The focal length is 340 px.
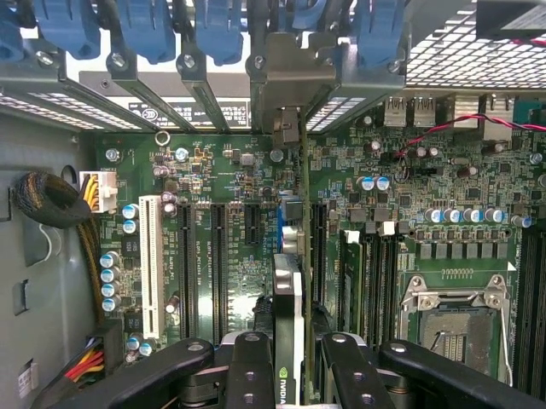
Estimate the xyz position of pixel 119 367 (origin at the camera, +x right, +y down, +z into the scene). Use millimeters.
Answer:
(-93, 97, 201)

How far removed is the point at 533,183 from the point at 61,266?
11.62 inches

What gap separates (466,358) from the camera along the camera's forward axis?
0.744 ft

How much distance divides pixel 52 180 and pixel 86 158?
4.7 cm

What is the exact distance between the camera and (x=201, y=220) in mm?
211

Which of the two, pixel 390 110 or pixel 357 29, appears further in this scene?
pixel 390 110

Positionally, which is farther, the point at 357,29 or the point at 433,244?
the point at 433,244

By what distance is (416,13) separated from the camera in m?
0.096

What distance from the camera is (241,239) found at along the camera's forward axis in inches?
8.39

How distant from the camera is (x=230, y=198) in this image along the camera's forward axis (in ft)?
0.692

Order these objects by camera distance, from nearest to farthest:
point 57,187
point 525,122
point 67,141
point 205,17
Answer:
point 205,17 → point 57,187 → point 67,141 → point 525,122

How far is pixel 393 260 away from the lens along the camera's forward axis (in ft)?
0.714

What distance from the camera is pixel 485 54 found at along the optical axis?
0.129 m

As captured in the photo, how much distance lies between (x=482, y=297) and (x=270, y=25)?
221 mm

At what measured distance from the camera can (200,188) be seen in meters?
0.209

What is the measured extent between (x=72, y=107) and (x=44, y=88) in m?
0.032

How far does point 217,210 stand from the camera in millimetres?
211

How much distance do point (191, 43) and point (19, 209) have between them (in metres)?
0.114

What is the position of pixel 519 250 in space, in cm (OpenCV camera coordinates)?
(16.7, 2.9, 22.4)

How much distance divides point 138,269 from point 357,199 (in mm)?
146

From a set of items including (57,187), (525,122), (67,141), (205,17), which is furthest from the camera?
(525,122)

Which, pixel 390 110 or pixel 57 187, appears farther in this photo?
pixel 390 110

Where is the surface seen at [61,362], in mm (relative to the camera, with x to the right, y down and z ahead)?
(-114, 84, 180)
